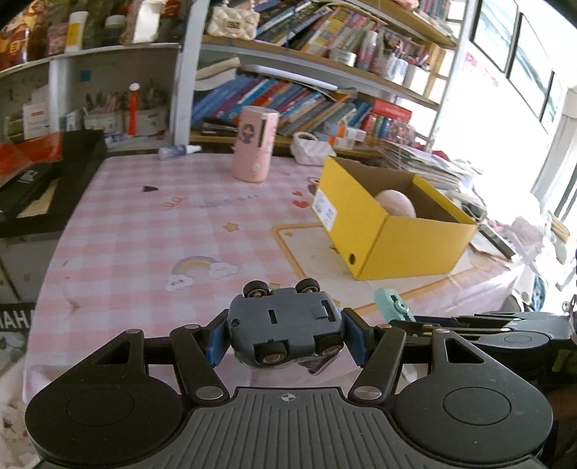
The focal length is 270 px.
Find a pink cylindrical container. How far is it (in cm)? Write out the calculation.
Pixel: (255, 144)
Opposite edges: (235, 141), (273, 148)
Size in pixels = √((273 - 235)² + (148 - 141)²) = 39 px
True size ≈ 8.3 cm
Depth = focal length · true size / size in pixels = 270 · 8.3 / 39 = 57.5 cm
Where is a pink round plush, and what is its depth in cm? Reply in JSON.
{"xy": [395, 202], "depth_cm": 38.8}
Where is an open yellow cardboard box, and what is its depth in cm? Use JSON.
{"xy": [408, 249], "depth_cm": 38.3}
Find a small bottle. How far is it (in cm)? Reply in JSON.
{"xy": [179, 151], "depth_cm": 61.3}
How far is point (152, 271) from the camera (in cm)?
32.0
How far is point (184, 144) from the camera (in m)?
0.628
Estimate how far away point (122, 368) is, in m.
0.063
